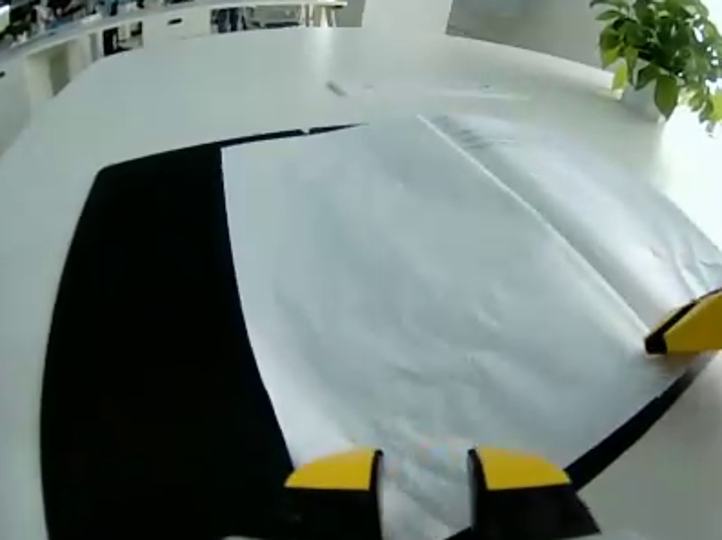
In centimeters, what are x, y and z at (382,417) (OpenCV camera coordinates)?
(0.7, 5.5, 13.6)

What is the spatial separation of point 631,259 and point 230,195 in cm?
26.8

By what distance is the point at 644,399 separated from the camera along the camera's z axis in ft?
0.442

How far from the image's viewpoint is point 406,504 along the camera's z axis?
0.365 feet

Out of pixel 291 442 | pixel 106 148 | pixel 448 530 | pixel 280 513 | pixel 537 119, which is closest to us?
pixel 280 513

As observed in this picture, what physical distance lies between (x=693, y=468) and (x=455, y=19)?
3894mm

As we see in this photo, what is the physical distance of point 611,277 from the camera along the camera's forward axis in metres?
0.192

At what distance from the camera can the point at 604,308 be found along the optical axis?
0.174m

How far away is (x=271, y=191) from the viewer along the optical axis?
242 mm

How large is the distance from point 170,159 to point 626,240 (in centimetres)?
35.2

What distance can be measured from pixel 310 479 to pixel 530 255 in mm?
171

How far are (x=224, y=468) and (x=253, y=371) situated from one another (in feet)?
0.139

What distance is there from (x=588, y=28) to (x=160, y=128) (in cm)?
288.1

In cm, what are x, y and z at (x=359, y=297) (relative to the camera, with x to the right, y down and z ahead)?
(-0.1, 1.3, 17.9)

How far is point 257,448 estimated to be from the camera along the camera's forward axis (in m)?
0.125

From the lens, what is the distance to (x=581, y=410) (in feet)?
0.441

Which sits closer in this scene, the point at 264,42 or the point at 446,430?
the point at 446,430

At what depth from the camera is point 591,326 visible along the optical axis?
0.165 meters

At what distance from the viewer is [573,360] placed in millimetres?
152

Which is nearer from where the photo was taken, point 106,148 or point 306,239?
point 306,239

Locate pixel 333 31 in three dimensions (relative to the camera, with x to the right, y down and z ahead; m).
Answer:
(-0.087, -0.566, 0.792)

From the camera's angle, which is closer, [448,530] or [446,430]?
[448,530]

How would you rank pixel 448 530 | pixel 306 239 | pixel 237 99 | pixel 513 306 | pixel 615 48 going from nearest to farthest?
1. pixel 448 530
2. pixel 513 306
3. pixel 306 239
4. pixel 237 99
5. pixel 615 48
